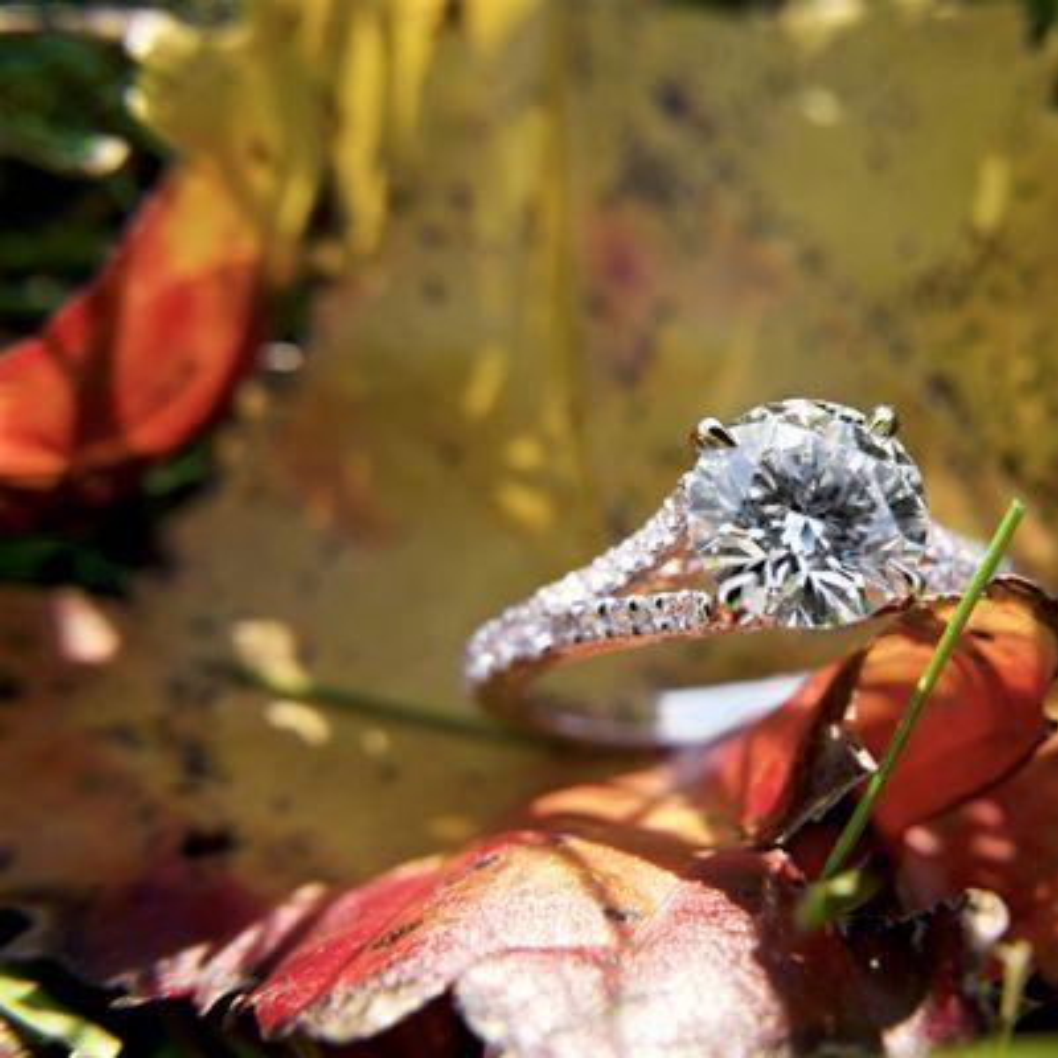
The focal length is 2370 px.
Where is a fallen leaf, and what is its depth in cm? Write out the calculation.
Location: (683, 892)
Endpoints: (263, 1027), (1040, 733)
Size in the image = sqrt((1040 - 263)**2 + (1027 - 733)**2) = 831 px
Physical size ~ 2.7 cm
Depth = focal length * physical size / size in the image = 2370 * 2.7 / 831 = 7.7 cm
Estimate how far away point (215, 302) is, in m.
0.104
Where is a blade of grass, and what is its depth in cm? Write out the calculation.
Location: (924, 691)
Endpoints: (826, 882), (1019, 501)
Size in the image = sqrt((1019 - 826)**2 + (882 - 501)**2) = 427 px
Physical size ~ 1.4 cm
Depth = focal length * physical size / size in the image = 2370 * 1.4 / 427 = 7.8 cm
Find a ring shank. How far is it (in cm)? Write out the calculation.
Location: (633, 622)
Endpoints: (464, 675), (982, 554)
Size in the image = sqrt((982 - 464)**2 + (675 - 554)**2) = 532 px
Physical size ~ 2.0 cm
Depth = focal length * physical size / size in the image = 2370 * 2.0 / 532 = 8.9 cm
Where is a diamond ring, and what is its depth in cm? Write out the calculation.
Location: (733, 559)
Endpoints: (469, 686), (919, 474)
Size in the image = sqrt((919 - 469)**2 + (686 - 474)**2) = 497 px
Physical size ~ 1.7 cm
Depth = focal length * physical size / size in the image = 2370 * 1.7 / 497 = 8.1 cm
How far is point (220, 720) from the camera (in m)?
0.098
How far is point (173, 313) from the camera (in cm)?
10.2
